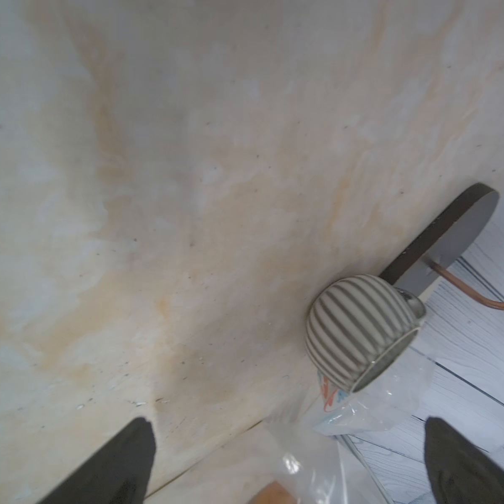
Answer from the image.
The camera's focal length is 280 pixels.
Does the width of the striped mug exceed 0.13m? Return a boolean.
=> false
